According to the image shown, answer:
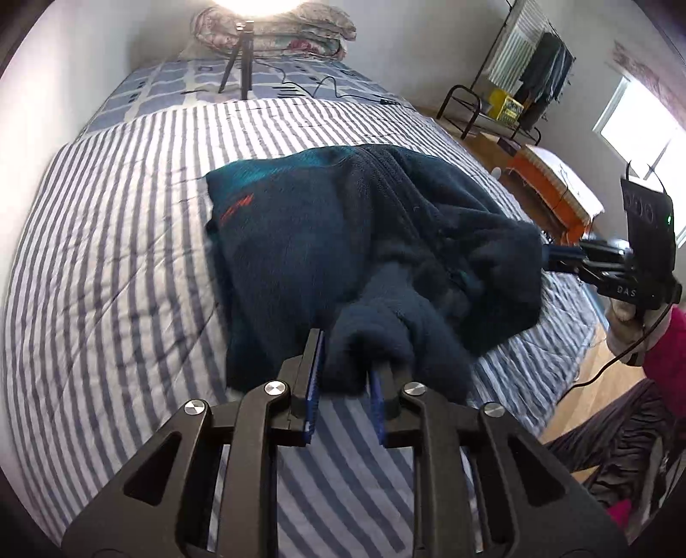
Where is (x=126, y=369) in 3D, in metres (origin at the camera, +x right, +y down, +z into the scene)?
(-0.177, 0.078, 0.151)

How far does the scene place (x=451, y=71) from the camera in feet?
5.716

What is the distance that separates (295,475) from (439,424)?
152mm

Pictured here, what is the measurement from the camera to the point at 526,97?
5.931 feet

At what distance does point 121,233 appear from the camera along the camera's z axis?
21.5cm

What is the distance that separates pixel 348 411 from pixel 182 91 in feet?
2.637

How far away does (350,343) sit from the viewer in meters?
0.100

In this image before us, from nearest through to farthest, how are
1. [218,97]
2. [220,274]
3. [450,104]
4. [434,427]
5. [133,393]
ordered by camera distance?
[434,427]
[133,393]
[220,274]
[218,97]
[450,104]

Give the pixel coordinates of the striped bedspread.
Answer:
(107,257)

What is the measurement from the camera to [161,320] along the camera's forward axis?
184mm

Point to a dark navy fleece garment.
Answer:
(343, 240)

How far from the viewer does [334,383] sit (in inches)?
3.72

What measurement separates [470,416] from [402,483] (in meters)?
0.157

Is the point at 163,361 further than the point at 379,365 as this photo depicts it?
Yes

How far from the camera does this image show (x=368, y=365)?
0.097 metres

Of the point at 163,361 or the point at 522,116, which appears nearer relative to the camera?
the point at 163,361

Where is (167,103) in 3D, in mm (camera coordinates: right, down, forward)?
(-428, -415, 433)

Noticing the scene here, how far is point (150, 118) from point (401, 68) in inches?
80.32

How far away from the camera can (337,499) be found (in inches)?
5.74
